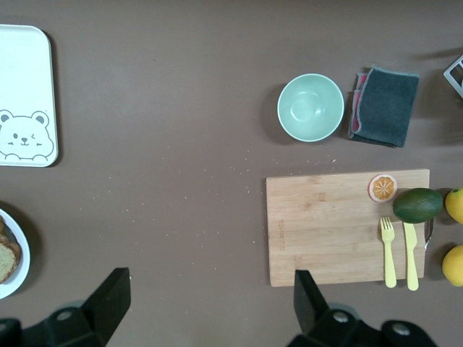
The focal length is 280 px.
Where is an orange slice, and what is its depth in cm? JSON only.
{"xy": [383, 184], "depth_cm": 55.9}
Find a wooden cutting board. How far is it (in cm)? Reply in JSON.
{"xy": [323, 216], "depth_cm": 57.4}
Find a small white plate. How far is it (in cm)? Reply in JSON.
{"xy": [13, 231], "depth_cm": 57.1}
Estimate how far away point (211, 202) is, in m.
0.586
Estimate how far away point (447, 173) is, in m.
0.570
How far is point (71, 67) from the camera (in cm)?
54.6
